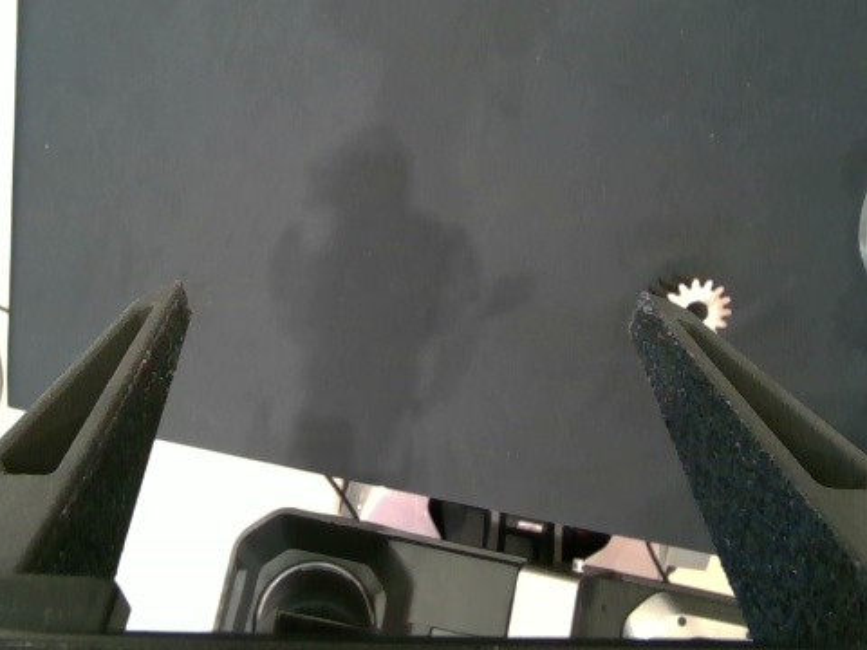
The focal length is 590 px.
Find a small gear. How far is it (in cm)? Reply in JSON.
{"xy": [699, 295], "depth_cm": 34.6}
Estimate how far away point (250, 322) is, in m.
0.389
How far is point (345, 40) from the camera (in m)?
0.337
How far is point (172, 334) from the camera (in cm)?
11.6
